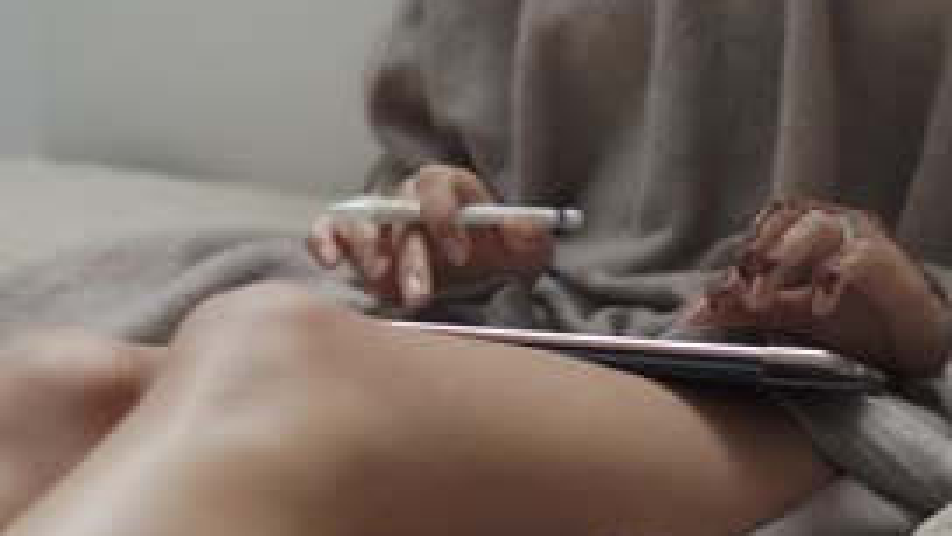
Prompt: Measure the tablet for me, longest side.
Response: 0.22 m

Prompt: Which is at less depth: the white stylus seen at (463, 215) or the tablet?
Response: the tablet

Prompt: width check, the white stylus seen at (463, 215) vs 0.02 m: is it wider
Answer yes or no.
Response: no

Prompt: What's the as-the-crow-flies distance from the tablet seen at (691, 359) to the white stylus seen at (463, 215)?
Response: 0.25 m

